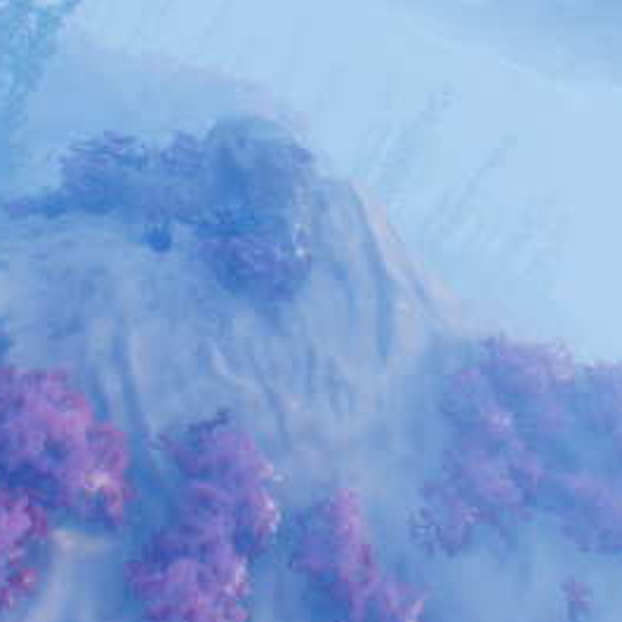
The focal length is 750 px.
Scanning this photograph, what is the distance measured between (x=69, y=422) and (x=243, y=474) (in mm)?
2350

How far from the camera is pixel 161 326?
11.8m

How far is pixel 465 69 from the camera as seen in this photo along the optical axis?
6915 cm

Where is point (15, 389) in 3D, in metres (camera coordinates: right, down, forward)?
(-3.60, 0.87, 9.60)

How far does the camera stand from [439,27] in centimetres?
4951

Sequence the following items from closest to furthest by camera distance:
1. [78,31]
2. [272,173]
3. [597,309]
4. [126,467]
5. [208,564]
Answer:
[208,564], [126,467], [272,173], [78,31], [597,309]

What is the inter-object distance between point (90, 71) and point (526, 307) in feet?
85.6

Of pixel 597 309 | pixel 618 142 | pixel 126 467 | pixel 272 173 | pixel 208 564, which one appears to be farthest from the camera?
pixel 618 142

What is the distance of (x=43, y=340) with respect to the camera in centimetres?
1100

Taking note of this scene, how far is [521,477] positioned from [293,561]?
4370 millimetres

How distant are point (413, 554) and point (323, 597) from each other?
1.84 m

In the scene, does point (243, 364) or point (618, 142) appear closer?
point (243, 364)

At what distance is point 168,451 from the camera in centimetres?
1068

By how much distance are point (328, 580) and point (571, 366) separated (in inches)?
268

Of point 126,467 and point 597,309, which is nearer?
point 126,467

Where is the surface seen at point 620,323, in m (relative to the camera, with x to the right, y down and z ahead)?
(22.29, 0.49, 55.63)

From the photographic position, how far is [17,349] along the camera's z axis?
10.8 metres

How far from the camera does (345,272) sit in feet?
45.7

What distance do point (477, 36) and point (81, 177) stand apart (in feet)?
123

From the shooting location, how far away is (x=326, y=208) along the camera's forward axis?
47.5 feet

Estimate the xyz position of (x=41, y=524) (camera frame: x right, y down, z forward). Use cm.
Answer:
(-287, 215, 871)

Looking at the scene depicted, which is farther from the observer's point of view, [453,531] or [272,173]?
[272,173]

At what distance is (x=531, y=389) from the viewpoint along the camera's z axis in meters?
13.9
